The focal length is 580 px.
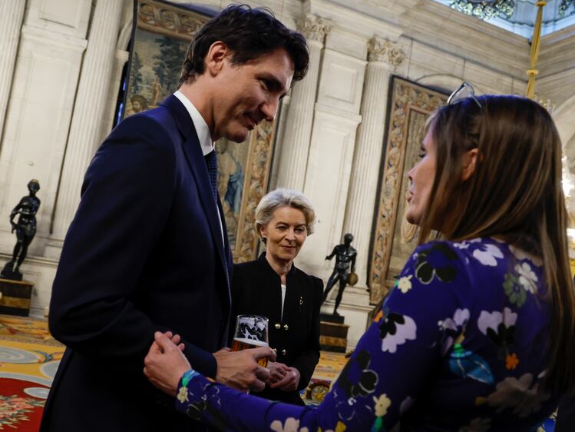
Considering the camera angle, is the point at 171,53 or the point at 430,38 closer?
the point at 171,53

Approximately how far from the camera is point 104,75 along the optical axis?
10.6 m

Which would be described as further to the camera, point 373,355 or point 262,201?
point 262,201

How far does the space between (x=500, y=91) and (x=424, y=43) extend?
2.47 metres

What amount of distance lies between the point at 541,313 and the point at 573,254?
624 inches

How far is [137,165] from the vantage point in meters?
1.24

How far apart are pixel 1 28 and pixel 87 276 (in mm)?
10195

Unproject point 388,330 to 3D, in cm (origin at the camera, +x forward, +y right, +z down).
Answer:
(96, 17, 19)

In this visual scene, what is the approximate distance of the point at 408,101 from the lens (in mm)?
13151

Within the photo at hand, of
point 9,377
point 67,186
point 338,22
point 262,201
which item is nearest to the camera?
point 262,201

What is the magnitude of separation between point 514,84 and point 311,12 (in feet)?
20.6

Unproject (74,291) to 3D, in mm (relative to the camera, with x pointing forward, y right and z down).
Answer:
(1177, -427, 152)

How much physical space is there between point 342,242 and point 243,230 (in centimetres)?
216

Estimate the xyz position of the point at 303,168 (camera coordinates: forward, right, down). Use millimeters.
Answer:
(11994, 332, -970)

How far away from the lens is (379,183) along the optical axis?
12823 millimetres

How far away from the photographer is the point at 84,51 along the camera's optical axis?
412 inches

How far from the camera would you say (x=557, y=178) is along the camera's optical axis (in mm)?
1109

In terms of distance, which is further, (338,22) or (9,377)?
(338,22)

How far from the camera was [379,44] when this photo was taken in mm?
12696

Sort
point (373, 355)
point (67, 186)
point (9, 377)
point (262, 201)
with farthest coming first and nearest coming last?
point (67, 186), point (9, 377), point (262, 201), point (373, 355)

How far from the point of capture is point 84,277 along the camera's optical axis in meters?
1.18

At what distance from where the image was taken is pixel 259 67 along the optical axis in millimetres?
1551

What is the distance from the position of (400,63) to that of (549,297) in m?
12.9
